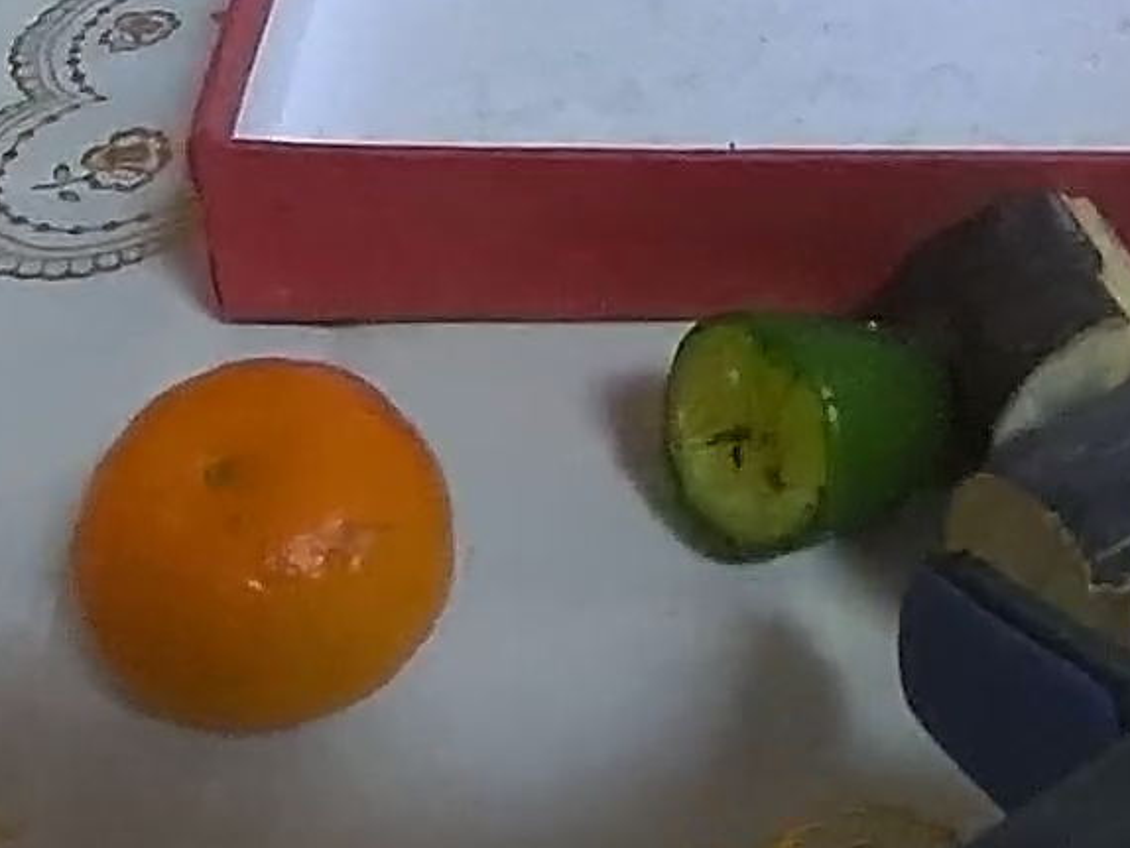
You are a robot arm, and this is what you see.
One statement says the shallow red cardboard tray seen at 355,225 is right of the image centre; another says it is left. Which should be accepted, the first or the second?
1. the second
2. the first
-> 1
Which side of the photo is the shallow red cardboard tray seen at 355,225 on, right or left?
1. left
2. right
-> 1
